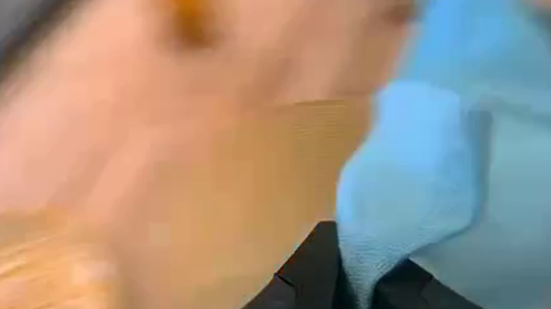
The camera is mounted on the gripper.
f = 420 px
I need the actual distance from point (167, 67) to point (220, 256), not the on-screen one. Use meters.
My estimate is 0.254 m.

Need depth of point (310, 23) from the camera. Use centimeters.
Roughly 58.8 cm.

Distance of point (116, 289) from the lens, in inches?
Somewhere near 16.2 in.

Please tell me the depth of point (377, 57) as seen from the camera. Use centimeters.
Close to 56.6 cm.

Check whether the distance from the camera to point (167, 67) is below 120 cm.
Yes.

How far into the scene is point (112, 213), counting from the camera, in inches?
Close to 17.7 in.

